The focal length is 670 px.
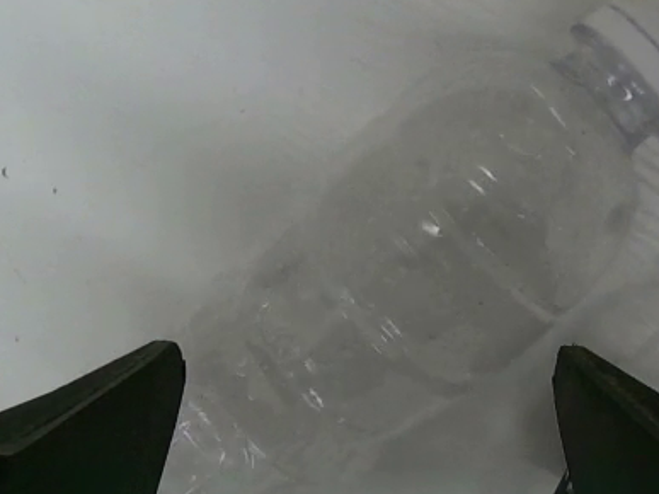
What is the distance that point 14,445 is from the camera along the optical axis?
3.57 inches

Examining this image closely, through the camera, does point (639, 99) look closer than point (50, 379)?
Yes

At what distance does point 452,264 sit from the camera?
18.7 cm

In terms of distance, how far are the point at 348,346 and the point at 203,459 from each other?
0.069 m

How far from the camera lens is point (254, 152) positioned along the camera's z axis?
0.198 metres

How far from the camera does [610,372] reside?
0.387 ft

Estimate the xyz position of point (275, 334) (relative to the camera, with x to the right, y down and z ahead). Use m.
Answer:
(-0.017, 0.028, 0.212)

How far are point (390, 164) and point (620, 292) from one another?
74 mm

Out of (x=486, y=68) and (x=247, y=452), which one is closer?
(x=486, y=68)

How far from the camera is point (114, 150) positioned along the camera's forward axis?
20.9 centimetres

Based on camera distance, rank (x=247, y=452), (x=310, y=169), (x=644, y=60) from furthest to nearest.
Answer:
(x=247, y=452)
(x=310, y=169)
(x=644, y=60)

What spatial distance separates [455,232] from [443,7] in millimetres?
59

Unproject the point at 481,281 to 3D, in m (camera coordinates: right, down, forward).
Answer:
(0.043, 0.010, 0.187)

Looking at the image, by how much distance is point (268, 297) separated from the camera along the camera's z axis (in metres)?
0.209

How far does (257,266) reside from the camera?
20.7 centimetres

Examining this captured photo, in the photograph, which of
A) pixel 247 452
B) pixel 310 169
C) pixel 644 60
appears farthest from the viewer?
pixel 247 452

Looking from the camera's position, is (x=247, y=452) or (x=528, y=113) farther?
(x=247, y=452)

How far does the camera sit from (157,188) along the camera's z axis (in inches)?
8.23

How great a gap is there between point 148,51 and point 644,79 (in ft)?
0.448

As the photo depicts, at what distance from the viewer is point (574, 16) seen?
0.552 ft

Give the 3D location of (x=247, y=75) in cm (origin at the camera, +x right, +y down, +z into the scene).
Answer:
(-2.3, -4.8, 19.4)

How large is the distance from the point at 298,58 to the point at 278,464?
0.130m

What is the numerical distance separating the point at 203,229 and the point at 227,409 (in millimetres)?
61
